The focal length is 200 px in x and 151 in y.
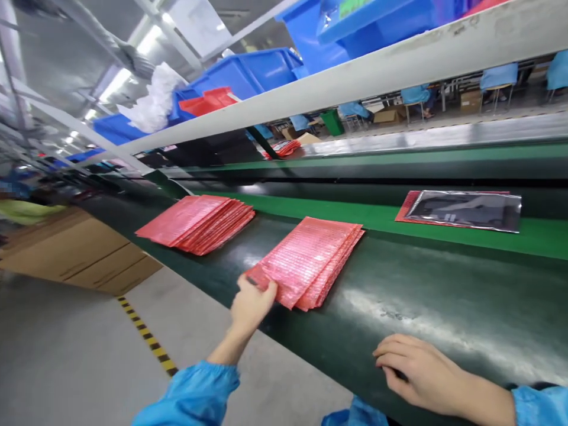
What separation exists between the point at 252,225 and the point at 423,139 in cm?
98.6

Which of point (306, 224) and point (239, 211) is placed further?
point (239, 211)

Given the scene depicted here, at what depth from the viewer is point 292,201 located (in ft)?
2.817

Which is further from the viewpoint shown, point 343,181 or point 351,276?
point 343,181

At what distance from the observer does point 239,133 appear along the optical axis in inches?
79.03

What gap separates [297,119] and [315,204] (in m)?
3.552

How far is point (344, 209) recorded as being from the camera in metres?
0.679

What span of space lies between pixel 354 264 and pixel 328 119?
3862mm

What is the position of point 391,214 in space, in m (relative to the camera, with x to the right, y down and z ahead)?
(0.319, 0.009, 0.545)

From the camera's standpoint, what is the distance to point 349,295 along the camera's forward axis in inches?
16.61

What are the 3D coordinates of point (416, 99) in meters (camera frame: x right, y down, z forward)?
(1.824, -2.225, 2.372)

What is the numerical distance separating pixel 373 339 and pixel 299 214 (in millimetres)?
558

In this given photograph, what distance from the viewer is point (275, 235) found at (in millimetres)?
788

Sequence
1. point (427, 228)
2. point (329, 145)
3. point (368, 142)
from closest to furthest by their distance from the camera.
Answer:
1. point (427, 228)
2. point (368, 142)
3. point (329, 145)

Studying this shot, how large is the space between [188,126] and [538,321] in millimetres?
893

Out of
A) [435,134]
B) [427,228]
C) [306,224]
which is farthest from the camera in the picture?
[435,134]

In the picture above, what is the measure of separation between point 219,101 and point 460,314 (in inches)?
36.35

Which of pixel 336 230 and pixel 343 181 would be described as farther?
pixel 343 181

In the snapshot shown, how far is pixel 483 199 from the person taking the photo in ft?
1.292

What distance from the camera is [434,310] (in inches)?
11.74

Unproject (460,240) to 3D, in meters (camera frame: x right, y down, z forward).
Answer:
(0.392, 0.087, 0.350)

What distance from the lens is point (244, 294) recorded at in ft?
1.527

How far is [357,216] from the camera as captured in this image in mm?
614
